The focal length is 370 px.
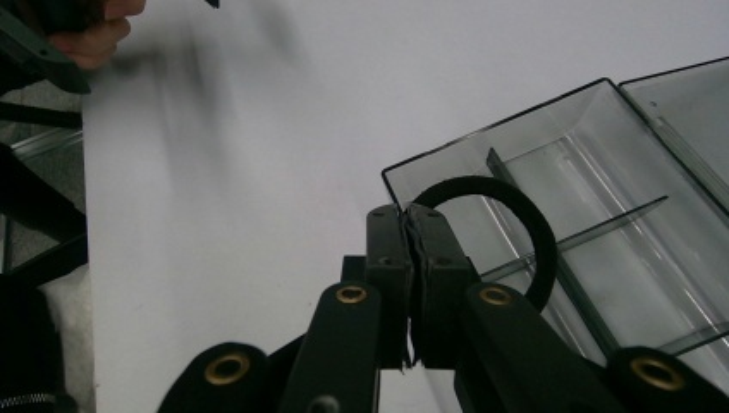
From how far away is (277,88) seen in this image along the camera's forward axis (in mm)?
281

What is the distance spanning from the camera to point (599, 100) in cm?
19.4

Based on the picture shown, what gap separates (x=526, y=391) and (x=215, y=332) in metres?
0.203

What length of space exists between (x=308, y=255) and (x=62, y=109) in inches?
70.12

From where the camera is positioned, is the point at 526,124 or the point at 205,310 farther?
the point at 205,310

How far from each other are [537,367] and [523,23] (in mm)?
278

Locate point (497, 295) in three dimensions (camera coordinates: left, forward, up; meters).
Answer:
(-0.024, 0.067, -0.016)

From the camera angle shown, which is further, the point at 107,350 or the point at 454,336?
the point at 107,350

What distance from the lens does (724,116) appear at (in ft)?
0.686

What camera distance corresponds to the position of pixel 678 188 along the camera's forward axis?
0.177 m

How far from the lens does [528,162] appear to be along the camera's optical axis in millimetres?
218

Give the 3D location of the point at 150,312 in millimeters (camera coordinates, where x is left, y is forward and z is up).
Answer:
(129, 225, -63)

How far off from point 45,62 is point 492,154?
0.225m

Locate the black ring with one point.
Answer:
(494,224)

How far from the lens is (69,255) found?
19.16 inches

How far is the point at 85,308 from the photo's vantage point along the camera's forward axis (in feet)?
1.149

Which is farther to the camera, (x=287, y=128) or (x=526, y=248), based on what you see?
(x=287, y=128)

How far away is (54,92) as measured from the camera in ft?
5.089
